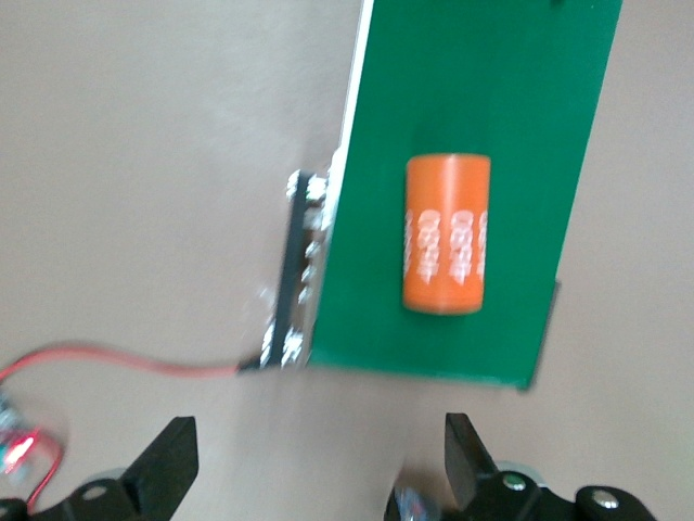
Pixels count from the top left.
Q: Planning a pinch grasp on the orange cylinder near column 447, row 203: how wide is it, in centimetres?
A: roughly 4.5 cm
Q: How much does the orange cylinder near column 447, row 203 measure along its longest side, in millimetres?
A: roughly 88 mm
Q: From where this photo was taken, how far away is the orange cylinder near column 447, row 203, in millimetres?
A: roughly 228 mm
